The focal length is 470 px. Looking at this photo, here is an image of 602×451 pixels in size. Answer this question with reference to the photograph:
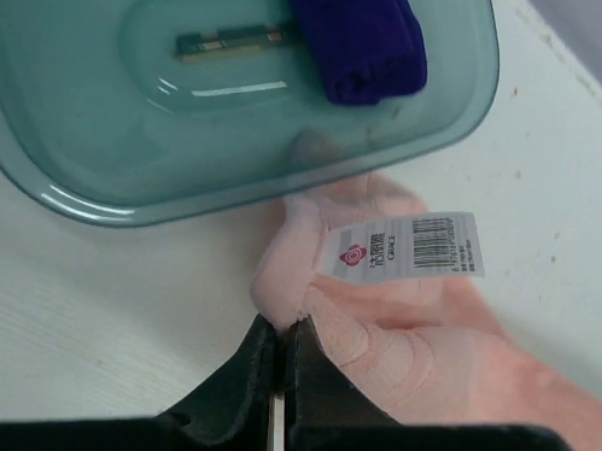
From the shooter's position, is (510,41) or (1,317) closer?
(1,317)

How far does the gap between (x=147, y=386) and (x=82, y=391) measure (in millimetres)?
46

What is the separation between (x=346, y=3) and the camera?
1.105ft

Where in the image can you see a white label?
(409,246)

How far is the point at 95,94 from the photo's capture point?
339mm

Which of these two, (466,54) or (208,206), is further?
(466,54)

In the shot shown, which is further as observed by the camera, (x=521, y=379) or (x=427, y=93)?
(x=427, y=93)

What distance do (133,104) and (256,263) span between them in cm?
15.4

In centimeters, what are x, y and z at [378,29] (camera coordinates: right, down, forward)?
(5.4, -13.8, 33.3)

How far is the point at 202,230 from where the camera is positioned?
37.5cm

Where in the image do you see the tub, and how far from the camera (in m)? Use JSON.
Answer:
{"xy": [41, 128], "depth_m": 0.325}

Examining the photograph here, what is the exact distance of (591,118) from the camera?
53.4 cm

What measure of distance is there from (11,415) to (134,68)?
0.859 feet

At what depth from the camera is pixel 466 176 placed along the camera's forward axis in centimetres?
47.0

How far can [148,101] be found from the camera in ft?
1.159

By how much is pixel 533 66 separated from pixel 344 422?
0.531 meters

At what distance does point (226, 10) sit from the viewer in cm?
36.9

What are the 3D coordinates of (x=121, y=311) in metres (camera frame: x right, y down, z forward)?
(-0.135, 0.065, 0.353)

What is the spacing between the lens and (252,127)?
0.383 meters
